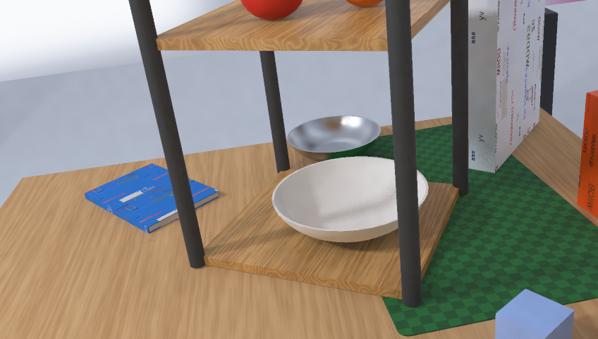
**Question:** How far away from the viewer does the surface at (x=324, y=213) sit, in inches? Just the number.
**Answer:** 31

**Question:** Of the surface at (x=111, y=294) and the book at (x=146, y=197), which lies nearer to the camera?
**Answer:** surface at (x=111, y=294)

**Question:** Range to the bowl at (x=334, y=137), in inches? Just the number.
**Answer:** 41

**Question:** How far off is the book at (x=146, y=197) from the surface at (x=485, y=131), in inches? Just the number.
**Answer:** 19

